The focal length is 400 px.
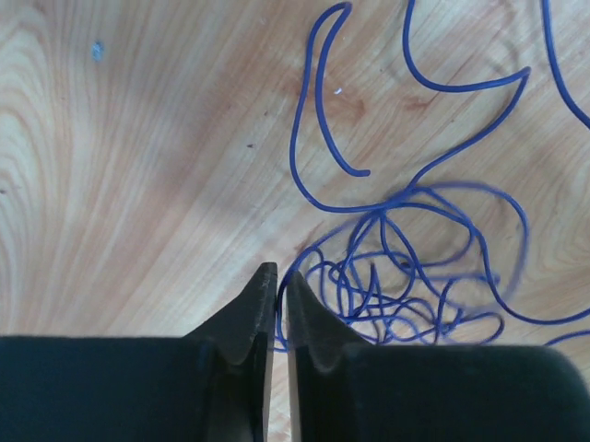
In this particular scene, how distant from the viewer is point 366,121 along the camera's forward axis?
14.2 cm

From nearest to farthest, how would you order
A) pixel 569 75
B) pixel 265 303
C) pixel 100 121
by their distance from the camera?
pixel 265 303 → pixel 569 75 → pixel 100 121

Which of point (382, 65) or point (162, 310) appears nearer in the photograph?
point (382, 65)

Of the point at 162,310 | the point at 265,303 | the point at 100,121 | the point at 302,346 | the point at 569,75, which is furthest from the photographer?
the point at 162,310

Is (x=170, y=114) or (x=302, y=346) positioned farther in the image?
(x=170, y=114)

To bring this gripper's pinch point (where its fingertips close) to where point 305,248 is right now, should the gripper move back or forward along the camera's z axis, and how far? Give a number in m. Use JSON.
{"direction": "forward", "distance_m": 0.027}

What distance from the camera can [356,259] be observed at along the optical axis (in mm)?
177

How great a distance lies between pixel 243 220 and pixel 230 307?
7.4cm

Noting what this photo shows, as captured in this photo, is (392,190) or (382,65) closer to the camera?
(382,65)

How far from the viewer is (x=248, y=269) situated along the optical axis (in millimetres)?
186

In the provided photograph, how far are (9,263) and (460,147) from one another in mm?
219

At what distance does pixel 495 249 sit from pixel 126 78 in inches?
6.26

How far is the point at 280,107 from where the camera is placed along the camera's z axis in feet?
0.465

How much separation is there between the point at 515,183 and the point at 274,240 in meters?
0.097

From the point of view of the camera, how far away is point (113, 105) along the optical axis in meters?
0.147

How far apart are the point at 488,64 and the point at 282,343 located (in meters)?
0.153

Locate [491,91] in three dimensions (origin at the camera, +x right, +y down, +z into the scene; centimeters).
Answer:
(6.5, -4.3, 13.3)

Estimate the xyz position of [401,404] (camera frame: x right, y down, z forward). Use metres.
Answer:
(0.008, 0.015, 0.032)

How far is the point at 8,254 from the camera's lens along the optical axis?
0.641 ft

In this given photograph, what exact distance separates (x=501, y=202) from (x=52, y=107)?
6.95 inches

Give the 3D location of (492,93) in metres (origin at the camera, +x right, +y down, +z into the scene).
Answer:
(0.065, -0.042, 0.133)

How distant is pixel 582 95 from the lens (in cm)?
13.1

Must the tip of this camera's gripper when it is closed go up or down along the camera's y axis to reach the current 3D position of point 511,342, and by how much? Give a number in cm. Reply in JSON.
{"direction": "down", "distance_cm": 4.0}

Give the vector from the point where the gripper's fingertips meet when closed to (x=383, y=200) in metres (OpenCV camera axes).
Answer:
(0.041, -0.028, 0.010)

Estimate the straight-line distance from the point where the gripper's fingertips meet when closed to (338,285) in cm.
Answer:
4.7

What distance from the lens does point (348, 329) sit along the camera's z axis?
8.9 cm

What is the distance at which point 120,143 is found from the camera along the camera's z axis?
15.5cm
